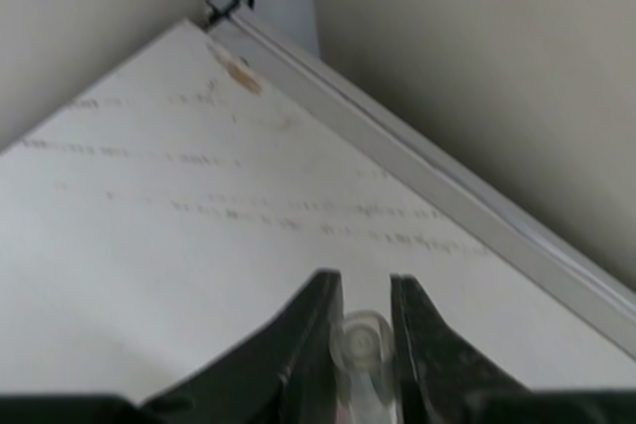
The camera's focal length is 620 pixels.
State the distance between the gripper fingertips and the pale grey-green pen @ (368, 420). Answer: 3.3 cm
